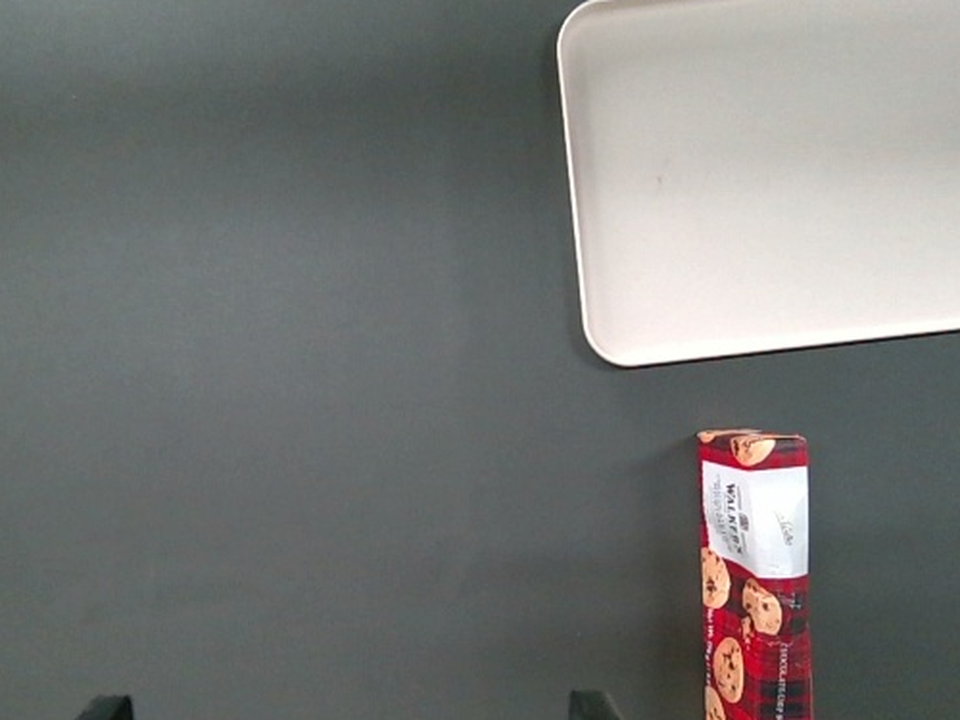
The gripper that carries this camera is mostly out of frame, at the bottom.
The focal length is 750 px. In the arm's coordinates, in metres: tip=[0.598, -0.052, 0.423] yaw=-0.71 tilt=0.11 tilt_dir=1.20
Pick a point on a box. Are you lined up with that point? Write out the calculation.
Box: at (755, 601)
Going straight down, the gripper lands at: (402, 489)
Gap right in the picture ≈ 0.239 m
Gap up in the picture ≈ -0.069 m
Picture right, in the arm's axes = (cos(yaw), sin(yaw)) = (cos(-0.71), sin(-0.71)) = (0.758, -0.652)
Picture up, in the arm's axes = (-sin(yaw), cos(yaw)) = (0.652, 0.758)
Move = gap right × picture right + gap up × picture up = 0.239 × (0.758, -0.652) + (-0.069) × (0.652, 0.758) = (0.136, -0.208) m
Target = tip + move = (0.598, -0.052) + (0.136, -0.208) = (0.734, -0.260) m
Length of the move = √(0.136² + (-0.208)²) = 0.249 m
Lined up (within 0.02 m)? 0.249 ≥ 0.02, so no
